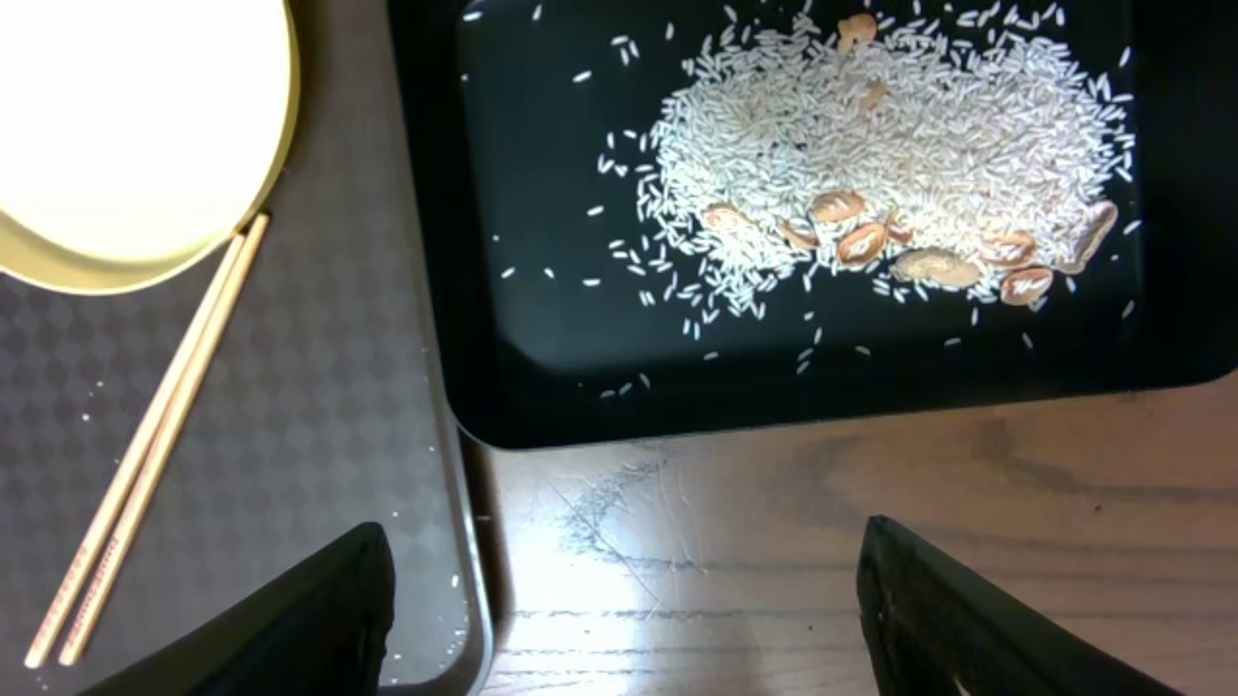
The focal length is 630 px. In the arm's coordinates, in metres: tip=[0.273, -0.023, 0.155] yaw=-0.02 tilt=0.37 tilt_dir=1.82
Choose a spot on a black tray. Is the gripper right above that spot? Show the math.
Black tray: pixel (548, 339)
Spot straight below the gripper: (656, 403)
Gap right in the image ≈ -0.045 m
Gap up in the image ≈ 0.025 m
Image right, in the arm's axes = (cos(yaw), sin(yaw)) = (cos(-0.02), sin(-0.02)) = (1.000, -0.020)
Image up, in the arm's axes = (-sin(yaw), cos(yaw)) = (0.020, 1.000)
Move = gap right × image right + gap up × image up = -0.045 × (1.000, -0.020) + 0.025 × (0.020, 1.000) = (-0.044, 0.026) m
Target = tip + move = (0.273, -0.023) + (-0.044, 0.026) = (0.229, 0.003) m
Length of the move = √((-0.044)² + 0.026²) = 0.051 m
Lined up (within 0.02 m)? 0.051 ≥ 0.02, so no
